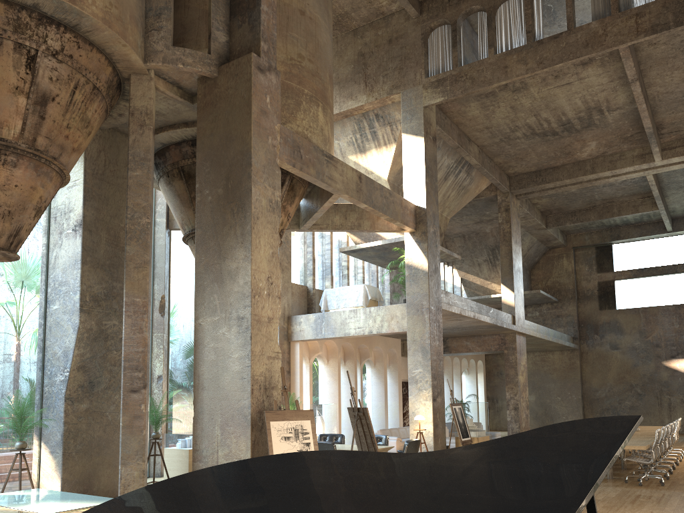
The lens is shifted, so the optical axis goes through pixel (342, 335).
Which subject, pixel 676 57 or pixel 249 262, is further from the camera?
pixel 676 57

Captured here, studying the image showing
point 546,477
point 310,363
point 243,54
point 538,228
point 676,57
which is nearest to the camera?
point 546,477

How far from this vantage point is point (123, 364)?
795 cm

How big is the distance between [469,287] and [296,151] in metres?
18.9

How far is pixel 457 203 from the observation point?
2000cm

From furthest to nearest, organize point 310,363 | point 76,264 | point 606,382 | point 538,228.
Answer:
point 606,382
point 538,228
point 310,363
point 76,264

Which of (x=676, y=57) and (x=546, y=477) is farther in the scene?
(x=676, y=57)

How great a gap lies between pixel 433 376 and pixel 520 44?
7936mm

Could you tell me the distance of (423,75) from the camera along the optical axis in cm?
1448

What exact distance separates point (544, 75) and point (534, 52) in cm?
129

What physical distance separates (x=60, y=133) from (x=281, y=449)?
5108 millimetres

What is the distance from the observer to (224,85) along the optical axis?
8402 mm

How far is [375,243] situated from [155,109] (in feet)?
28.7

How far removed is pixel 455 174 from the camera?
61.6 feet

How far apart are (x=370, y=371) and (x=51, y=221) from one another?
5073 cm

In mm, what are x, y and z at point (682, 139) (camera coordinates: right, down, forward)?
(10285, -5922, 17740)

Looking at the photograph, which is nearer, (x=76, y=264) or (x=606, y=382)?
(x=76, y=264)

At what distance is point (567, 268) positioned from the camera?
2815 centimetres

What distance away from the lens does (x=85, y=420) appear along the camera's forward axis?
9.85 meters

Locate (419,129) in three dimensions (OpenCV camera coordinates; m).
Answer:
(1.91, -5.08, 14.42)

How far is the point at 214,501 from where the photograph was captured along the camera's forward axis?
52.7 inches

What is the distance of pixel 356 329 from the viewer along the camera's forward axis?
15.4 m

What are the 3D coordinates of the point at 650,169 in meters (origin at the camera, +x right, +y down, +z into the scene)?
(9.87, -5.31, 18.79)
